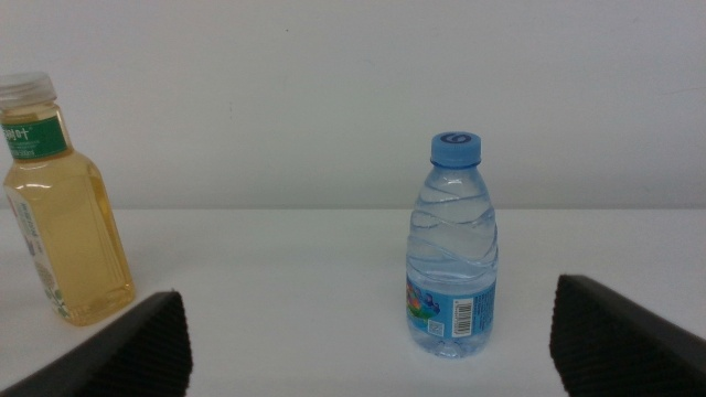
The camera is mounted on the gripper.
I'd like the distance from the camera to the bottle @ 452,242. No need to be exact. Looking through the camera, the bottle @ 452,242 is about 33cm away.
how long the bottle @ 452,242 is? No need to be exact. Measured end to end, the bottle @ 452,242 is approximately 16cm.
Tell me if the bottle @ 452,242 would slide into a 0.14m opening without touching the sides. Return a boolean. True
